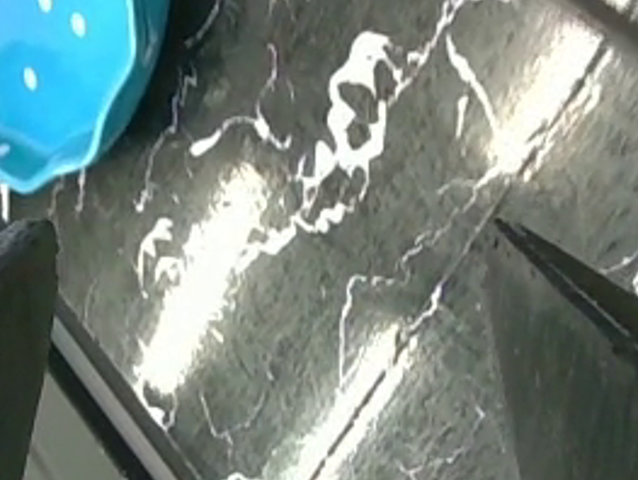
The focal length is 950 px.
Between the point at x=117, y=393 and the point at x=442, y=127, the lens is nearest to the point at x=442, y=127.
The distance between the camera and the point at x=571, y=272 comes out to 11.9 cm.
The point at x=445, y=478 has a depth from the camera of 30.0 cm.
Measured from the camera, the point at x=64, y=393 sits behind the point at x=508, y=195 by 18.7 cm.
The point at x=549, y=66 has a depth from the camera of 23.8 cm.
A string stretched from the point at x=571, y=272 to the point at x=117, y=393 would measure 32.5 cm.
